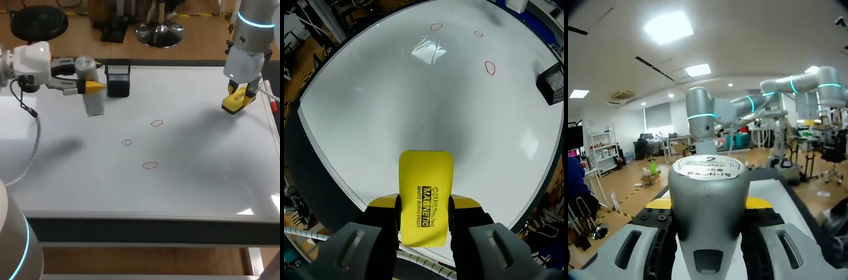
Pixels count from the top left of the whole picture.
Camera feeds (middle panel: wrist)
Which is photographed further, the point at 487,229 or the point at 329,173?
the point at 329,173

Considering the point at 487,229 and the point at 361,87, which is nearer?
the point at 487,229

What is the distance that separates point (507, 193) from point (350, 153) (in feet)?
0.934

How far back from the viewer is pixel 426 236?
0.092 meters

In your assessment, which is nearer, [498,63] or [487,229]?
[487,229]

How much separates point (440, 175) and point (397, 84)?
0.521ft

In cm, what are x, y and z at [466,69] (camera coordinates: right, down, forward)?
(7.6, -12.9, 18.7)

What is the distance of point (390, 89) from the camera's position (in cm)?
18.5

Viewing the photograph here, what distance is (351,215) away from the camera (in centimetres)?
16.7

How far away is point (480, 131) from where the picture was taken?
0.586 feet

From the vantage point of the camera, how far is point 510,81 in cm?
18.6

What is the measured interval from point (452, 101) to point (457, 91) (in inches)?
0.75

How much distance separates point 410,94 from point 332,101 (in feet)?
0.520

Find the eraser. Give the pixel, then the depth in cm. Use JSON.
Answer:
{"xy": [426, 198], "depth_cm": 9.7}

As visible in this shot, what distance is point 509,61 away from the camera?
7.48 inches

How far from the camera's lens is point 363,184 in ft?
0.568

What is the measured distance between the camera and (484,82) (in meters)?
0.185

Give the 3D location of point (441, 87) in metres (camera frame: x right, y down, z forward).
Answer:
(0.028, -0.085, 0.184)
